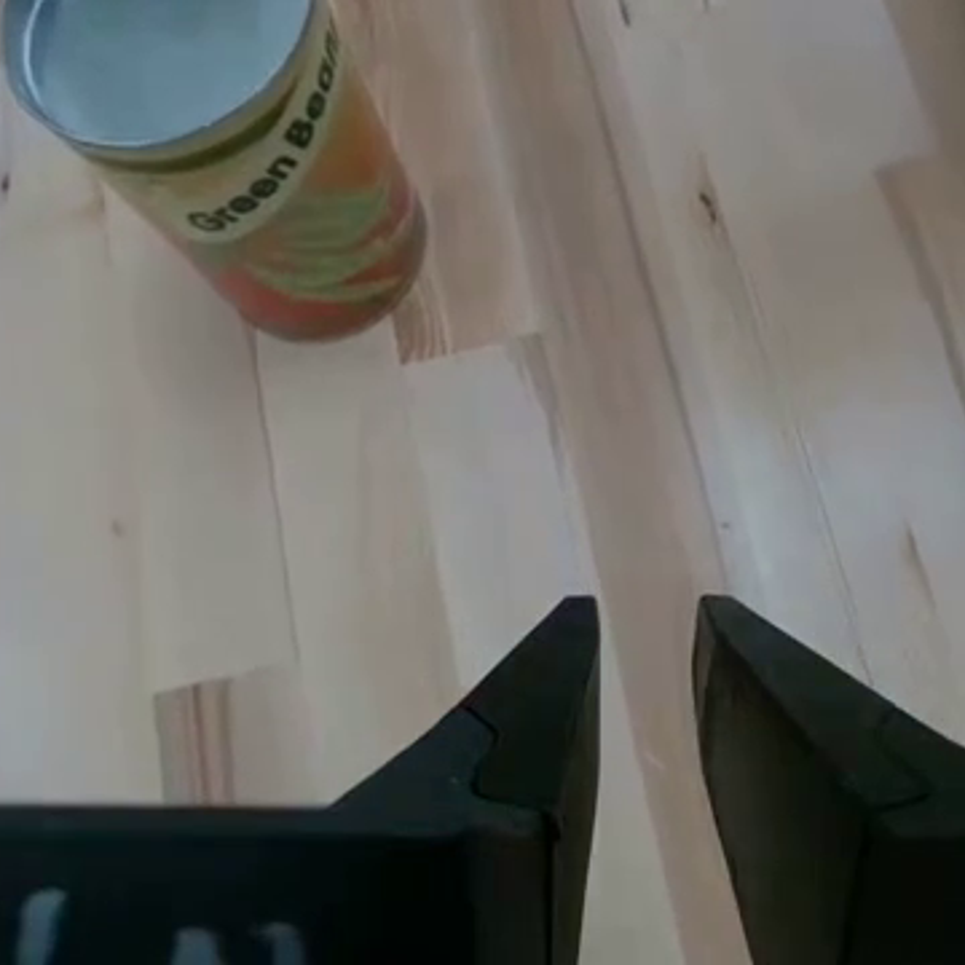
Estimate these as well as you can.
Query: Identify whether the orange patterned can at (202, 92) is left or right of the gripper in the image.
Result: Left.
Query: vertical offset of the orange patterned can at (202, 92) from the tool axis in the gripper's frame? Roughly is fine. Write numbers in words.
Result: Up by seven centimetres.
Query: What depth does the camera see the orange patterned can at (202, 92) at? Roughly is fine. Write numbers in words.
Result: Seventeen centimetres.
